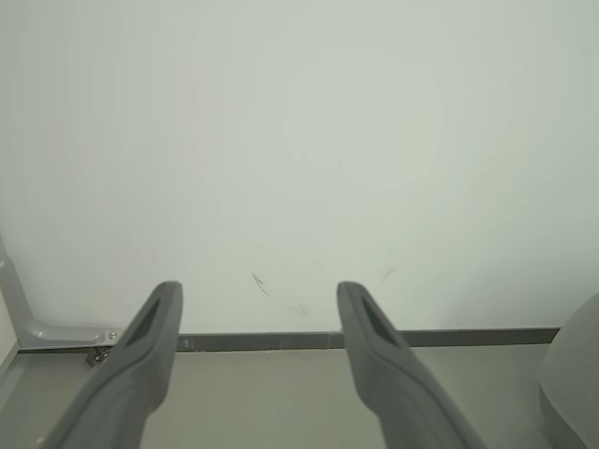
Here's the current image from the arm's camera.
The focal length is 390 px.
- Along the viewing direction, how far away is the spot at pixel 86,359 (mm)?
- 808mm
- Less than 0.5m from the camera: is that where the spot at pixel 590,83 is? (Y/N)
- N
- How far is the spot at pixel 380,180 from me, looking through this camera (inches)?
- 31.1in
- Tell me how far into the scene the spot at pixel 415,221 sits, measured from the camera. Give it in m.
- 0.836m
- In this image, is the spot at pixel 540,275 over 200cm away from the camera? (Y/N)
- N
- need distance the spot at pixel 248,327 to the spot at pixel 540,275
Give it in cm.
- 68.9cm
